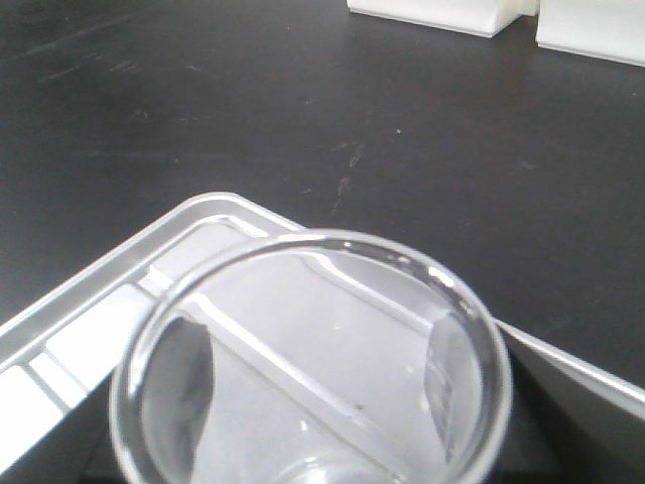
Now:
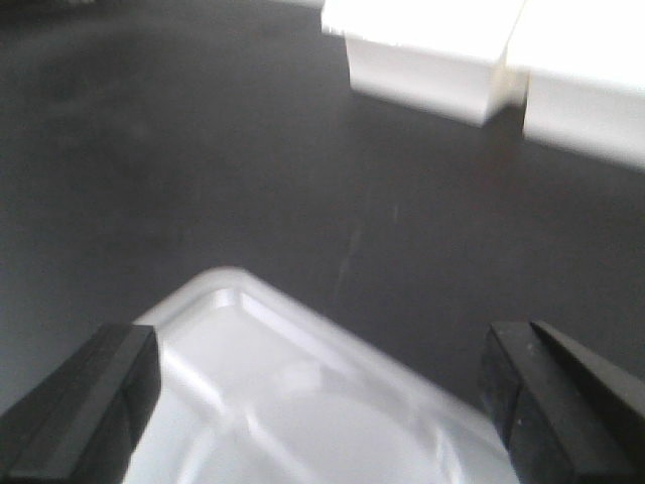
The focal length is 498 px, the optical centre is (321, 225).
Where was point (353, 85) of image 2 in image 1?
[350, 4]
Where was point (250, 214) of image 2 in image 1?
[242, 137]
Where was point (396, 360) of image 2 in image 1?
hidden
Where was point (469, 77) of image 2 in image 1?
out of view
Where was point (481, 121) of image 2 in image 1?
[490, 31]
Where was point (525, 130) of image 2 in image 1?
[538, 37]
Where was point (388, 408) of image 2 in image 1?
[391, 317]
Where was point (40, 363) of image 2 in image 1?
[21, 290]
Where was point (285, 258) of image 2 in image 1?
[280, 178]
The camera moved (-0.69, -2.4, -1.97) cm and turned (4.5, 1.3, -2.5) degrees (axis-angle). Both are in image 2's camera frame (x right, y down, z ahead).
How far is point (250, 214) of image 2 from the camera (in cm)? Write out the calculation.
Match in image 1: (242, 137)
Lens distortion: small
Without the rotation = (242, 137) rotated by (-4.5, -1.3, 2.5) degrees = (234, 173)
Shift in y = 173 − 214 = -41 px
Pixels from centre = 173 − 225 = -52 px
Depth = (focal length × move down − pixels from centre × move ahead) ÷ shift = (498 × (-2.4) − (-52) × (-1.97)) ÷ (-41) = (-1195.2 − 102.44) ÷ (-41) = -1297.64 ÷ (-41) = 31.6 cm
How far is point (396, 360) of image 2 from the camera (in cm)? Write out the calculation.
Match in image 1: hidden, so can't triangulate
Estimated depth ≈ 22.5 cm
